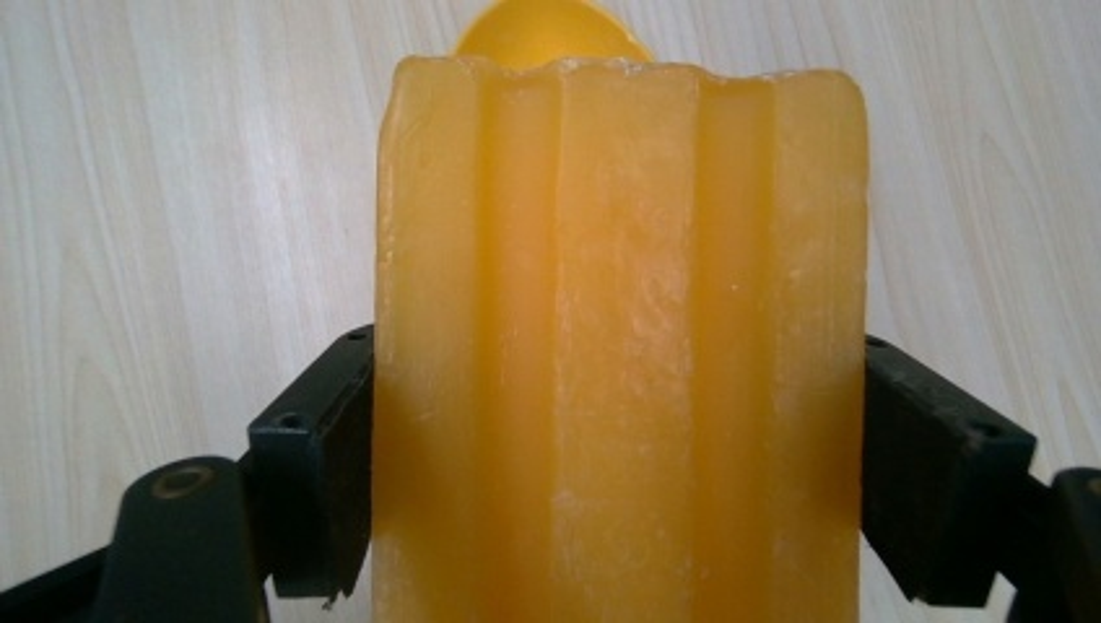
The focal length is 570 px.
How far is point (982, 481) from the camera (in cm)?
6.3
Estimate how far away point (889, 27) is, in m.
0.22
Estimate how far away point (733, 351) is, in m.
0.07
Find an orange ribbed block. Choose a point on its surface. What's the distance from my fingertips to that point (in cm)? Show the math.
Where the fingertips would meet: pixel (593, 354), depth ≈ 11.2 cm
Orange ribbed block: pixel (624, 214), depth ≈ 7.4 cm
Forward = object depth − fingertip depth = 7.4 − 11.2 = -3.8 cm
Right of the fingertips ≈ 0.1 cm
Down from the fingertips ≈ -2.1 cm
Straight-line distance = √(forward² + right² + down²) = √((-3.8)² + 0.1² + (-2.1)²) = 4.3 cm
